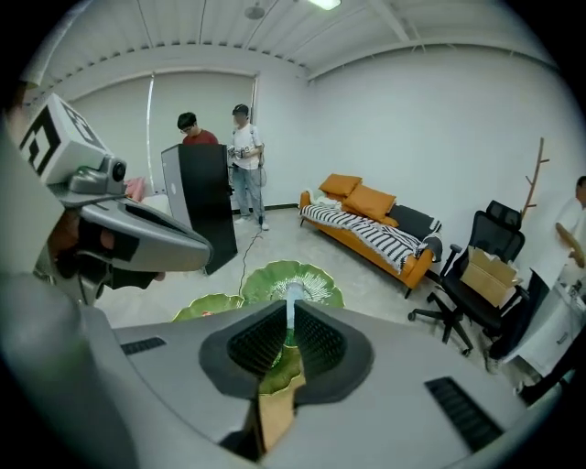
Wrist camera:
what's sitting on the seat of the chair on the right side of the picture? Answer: an open cardboard box
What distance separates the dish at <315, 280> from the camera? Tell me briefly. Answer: Depth: 0.26 m.
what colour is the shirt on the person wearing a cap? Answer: white
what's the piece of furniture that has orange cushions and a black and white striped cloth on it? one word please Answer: sofa
